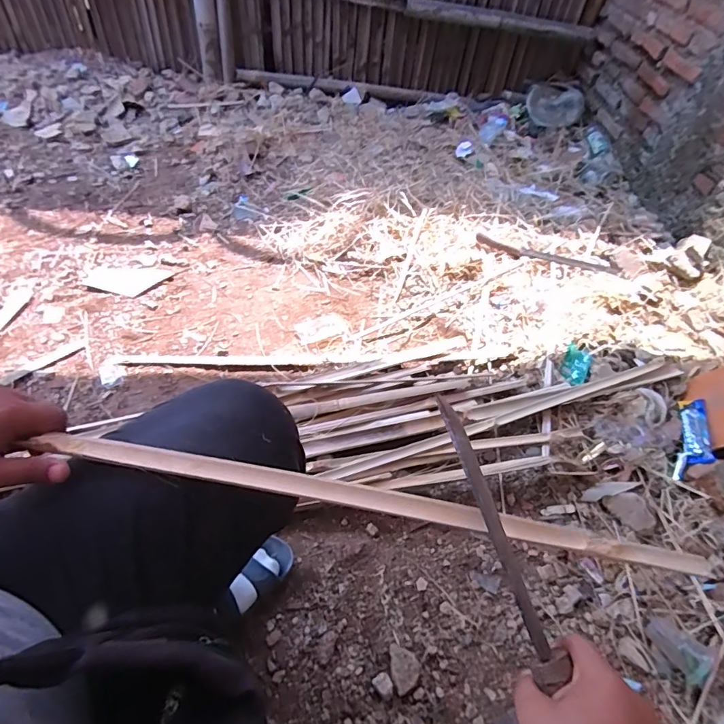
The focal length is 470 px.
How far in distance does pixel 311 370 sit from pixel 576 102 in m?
1.682

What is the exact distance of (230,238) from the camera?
1356 mm

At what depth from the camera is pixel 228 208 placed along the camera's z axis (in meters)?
1.442

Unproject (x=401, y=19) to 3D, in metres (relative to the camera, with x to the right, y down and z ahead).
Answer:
(0.149, -1.286, 1.779)

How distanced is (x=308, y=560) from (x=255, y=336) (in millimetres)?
538

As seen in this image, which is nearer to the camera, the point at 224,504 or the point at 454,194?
the point at 224,504

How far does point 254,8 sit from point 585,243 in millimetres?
1470

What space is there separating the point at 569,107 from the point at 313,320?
154.7cm

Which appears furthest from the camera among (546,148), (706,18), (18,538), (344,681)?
(546,148)

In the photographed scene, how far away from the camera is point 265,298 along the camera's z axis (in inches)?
46.74

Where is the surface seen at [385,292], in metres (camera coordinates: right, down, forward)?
(0.064, -0.184, 1.249)

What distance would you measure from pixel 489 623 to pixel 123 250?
1.220m

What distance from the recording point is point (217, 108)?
1769mm

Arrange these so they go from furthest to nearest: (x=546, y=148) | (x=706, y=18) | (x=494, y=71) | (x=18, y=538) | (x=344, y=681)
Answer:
(x=494, y=71) → (x=546, y=148) → (x=706, y=18) → (x=344, y=681) → (x=18, y=538)

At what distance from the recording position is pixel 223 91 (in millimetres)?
1820

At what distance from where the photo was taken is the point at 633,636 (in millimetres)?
758

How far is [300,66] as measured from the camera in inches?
74.02

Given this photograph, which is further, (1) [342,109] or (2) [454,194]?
(1) [342,109]

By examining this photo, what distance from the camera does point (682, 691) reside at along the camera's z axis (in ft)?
2.330

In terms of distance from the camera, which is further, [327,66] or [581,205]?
[327,66]

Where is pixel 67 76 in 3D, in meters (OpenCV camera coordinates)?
(-1.088, -1.054, 1.767)

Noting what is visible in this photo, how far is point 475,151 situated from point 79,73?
1.506 metres

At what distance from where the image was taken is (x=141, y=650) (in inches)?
10.97
